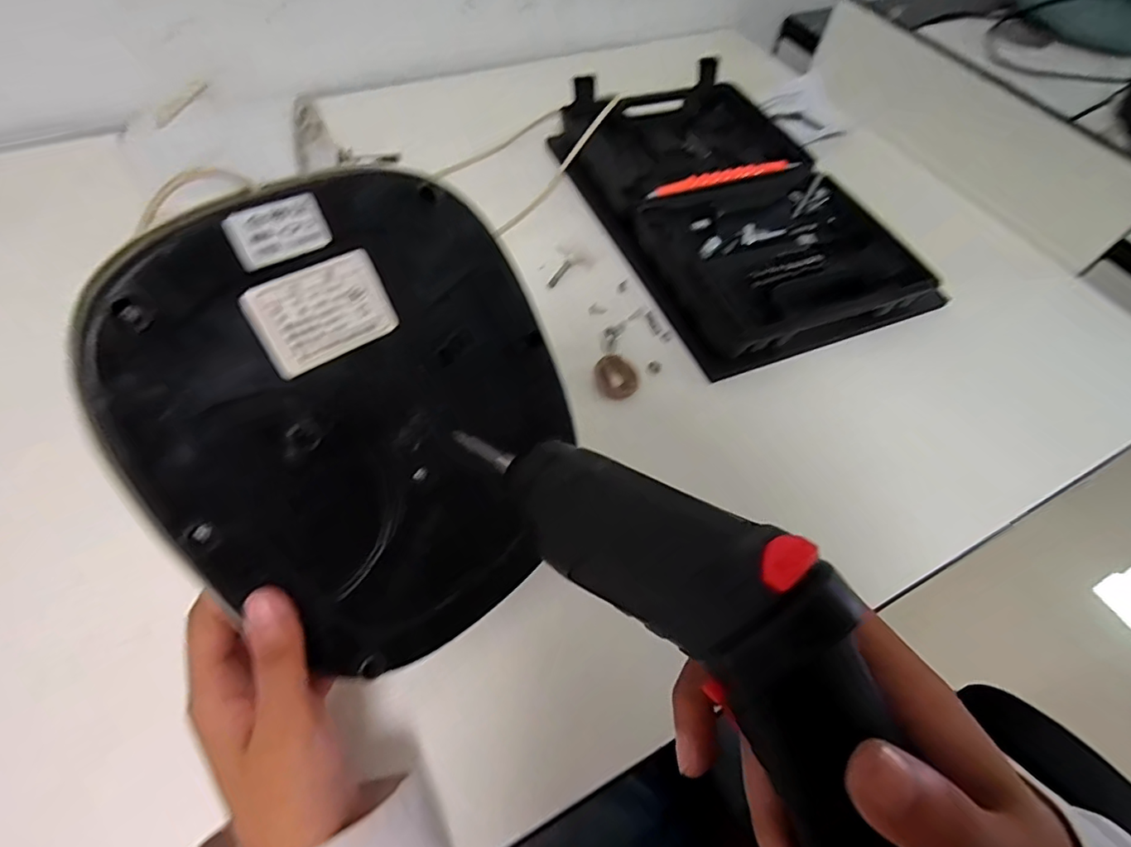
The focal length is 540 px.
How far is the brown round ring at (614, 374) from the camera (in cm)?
40.8
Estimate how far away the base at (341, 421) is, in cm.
24.5
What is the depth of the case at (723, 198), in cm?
51.2
